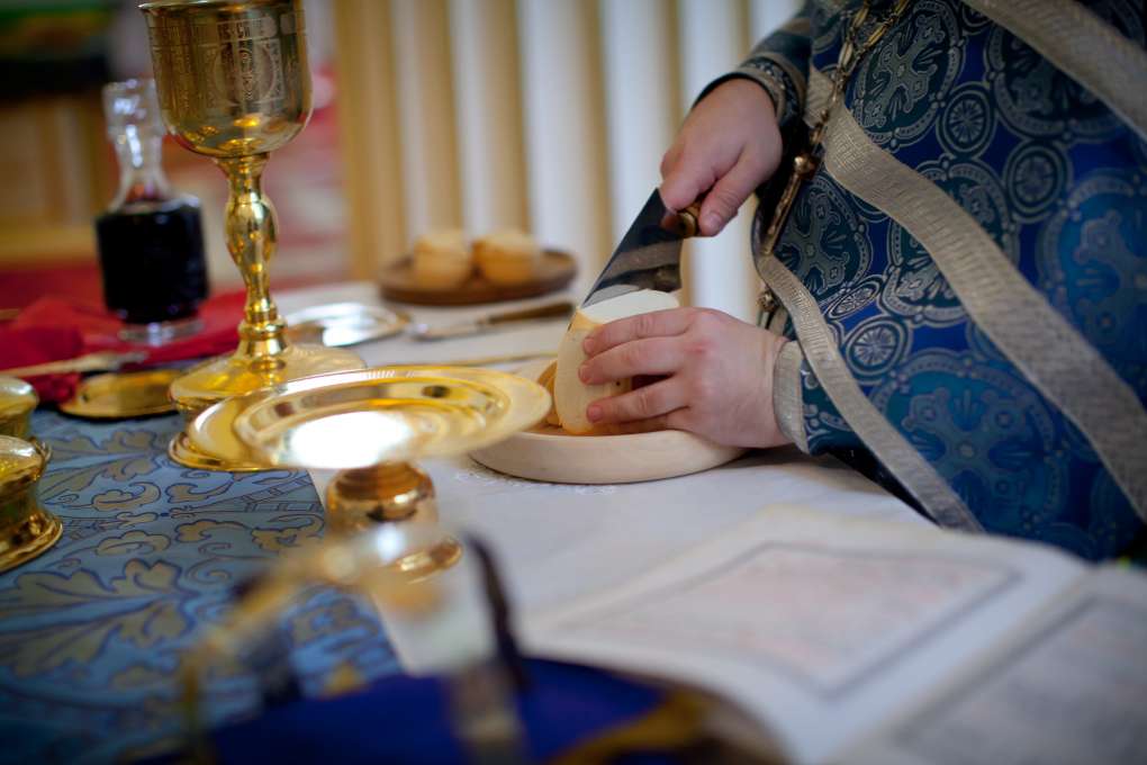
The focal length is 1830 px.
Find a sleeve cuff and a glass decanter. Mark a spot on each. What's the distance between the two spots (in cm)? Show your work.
Sleeve cuff: pixel (789, 395), depth ≈ 120.0 cm
Glass decanter: pixel (148, 226), depth ≈ 162.5 cm
Gap across the image ≈ 54.0 cm
Depth gap = 162.5 − 120.0 = 42.5 cm
Total distance = √(gap across the image² + depth gap²) = √(54.0² + 42.5²) = 68.7 cm
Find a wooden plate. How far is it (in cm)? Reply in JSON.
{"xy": [601, 453], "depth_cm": 121.1}
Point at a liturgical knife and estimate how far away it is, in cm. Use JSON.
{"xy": [647, 252], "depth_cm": 135.6}
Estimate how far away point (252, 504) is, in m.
1.232
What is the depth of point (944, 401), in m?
1.158
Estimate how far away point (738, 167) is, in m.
1.370
